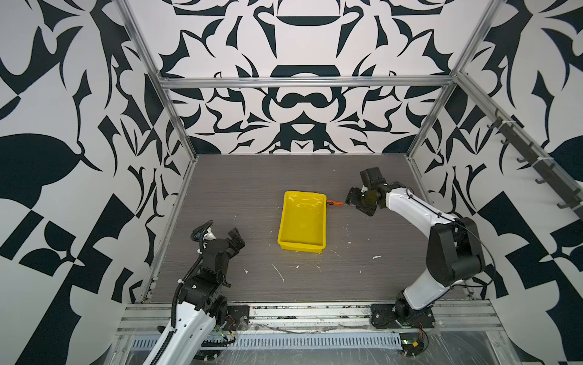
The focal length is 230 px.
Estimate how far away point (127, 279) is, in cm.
78.5
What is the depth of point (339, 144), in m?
1.235
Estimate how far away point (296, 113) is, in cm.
109.4
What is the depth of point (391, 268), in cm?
86.4
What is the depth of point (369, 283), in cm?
82.6
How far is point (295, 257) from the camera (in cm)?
89.3
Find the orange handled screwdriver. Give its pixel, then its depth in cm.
(330, 202), 101.5 cm
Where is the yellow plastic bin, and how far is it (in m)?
(302, 222), 0.988 m
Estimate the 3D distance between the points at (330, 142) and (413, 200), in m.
0.692
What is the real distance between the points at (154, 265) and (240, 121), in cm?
72.3
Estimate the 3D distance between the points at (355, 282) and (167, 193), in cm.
88.6
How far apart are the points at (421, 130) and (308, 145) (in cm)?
56.2
